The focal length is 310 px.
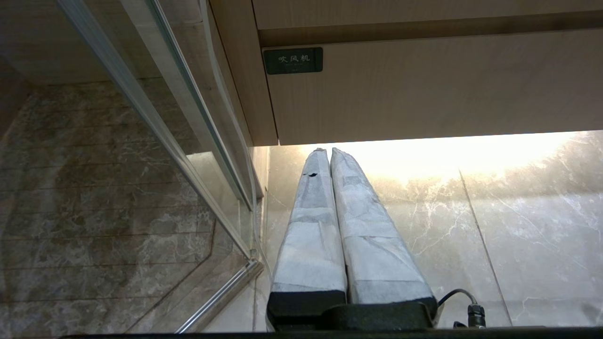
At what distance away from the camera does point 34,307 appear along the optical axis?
1.954 ft

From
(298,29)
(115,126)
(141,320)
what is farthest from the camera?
(115,126)

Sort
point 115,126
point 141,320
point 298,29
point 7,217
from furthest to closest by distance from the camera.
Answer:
point 115,126 → point 7,217 → point 141,320 → point 298,29

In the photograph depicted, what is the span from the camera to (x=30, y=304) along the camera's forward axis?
599 millimetres

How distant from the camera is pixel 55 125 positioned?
0.83m

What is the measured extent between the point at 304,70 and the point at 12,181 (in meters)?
0.78

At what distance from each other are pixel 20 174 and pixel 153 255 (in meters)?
0.43

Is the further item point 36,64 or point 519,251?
point 36,64

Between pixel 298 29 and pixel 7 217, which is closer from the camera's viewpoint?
pixel 298 29

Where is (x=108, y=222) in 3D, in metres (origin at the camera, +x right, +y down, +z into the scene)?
(-0.439, 0.121, 0.683)

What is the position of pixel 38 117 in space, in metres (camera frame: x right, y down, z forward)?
(-0.741, -0.142, 0.847)

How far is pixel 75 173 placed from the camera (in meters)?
0.75

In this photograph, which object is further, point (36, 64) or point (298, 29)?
point (36, 64)

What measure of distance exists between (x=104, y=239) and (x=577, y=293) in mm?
986

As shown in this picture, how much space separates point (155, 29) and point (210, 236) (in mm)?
479

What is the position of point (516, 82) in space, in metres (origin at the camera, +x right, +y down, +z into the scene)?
(0.372, -0.150, 0.528)

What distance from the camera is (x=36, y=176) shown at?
0.74m

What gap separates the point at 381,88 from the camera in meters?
0.52

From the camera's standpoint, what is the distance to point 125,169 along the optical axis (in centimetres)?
75.5

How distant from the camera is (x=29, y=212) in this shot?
2.278 feet

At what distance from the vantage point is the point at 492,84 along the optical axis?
53.1 centimetres

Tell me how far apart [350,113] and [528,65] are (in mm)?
298

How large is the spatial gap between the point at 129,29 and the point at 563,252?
0.85 metres
